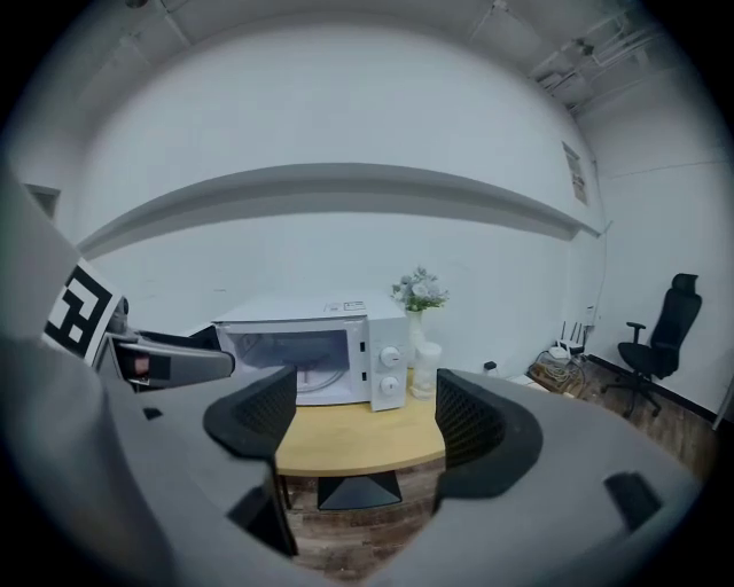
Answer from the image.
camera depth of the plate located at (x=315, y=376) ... 0.449 meters.
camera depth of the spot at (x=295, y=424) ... 0.327 meters.
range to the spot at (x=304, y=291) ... 0.766 meters.
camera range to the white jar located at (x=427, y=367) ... 0.383 meters.
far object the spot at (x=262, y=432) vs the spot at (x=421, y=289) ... The spot at (x=421, y=289).
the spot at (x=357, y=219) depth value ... 0.754 meters.
